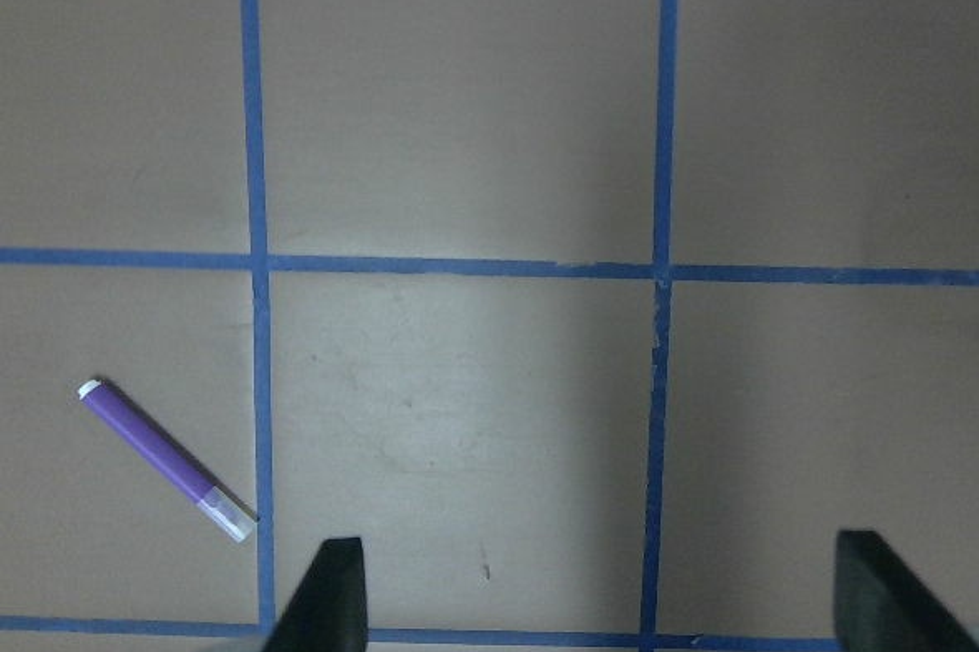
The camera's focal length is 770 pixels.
Q1. What lateral correction lines the TCP up with the purple pen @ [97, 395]? Report lengths in millimetres. Return JSON. Use signs: + is right.
A1. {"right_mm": -279}

Q2. Quick one: depth of the purple pen? Report lengths in millimetres. Return JSON.
A2. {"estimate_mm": 464}

